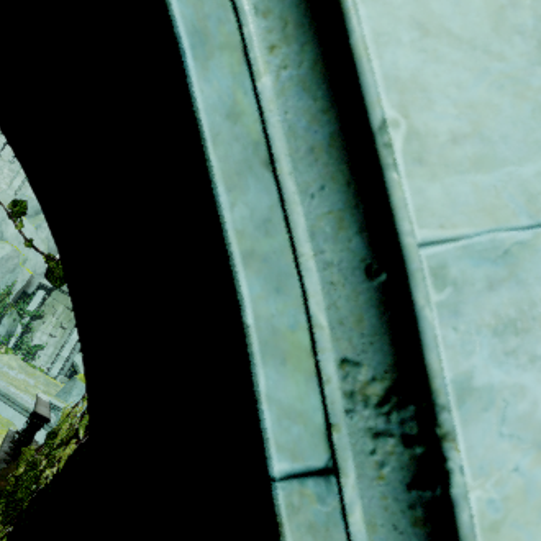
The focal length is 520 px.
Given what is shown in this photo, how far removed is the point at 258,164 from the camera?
2.00ft

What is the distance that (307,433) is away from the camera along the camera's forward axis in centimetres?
59

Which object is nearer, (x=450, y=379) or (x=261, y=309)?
(x=450, y=379)

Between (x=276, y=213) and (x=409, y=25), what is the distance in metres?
0.24

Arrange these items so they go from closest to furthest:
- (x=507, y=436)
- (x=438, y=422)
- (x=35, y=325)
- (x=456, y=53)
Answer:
(x=438, y=422)
(x=507, y=436)
(x=456, y=53)
(x=35, y=325)

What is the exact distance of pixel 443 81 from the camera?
0.60 meters

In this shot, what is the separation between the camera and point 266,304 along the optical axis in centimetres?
60

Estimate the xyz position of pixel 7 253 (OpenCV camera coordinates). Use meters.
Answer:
(-16.91, -1.08, 31.83)

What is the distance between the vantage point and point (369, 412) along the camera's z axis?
0.59m

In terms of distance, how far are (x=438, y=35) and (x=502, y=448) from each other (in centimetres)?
44

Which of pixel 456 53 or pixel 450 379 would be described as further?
pixel 456 53

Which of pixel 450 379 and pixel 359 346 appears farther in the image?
pixel 359 346

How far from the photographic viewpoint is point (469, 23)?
0.63 metres

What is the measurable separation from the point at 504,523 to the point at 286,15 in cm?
59

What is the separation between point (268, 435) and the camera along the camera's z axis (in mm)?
590

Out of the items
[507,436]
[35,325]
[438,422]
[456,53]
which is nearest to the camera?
[438,422]

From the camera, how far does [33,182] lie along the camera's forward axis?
344 centimetres

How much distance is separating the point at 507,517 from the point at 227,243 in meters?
0.40

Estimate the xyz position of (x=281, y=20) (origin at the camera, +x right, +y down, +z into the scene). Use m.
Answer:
(0.01, -0.28, 0.61)

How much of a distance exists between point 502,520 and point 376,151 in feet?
1.28

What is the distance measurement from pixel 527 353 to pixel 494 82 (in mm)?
303

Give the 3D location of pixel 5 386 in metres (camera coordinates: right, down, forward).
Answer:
(-9.41, 4.11, 17.50)

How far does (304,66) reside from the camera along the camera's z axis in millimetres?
605
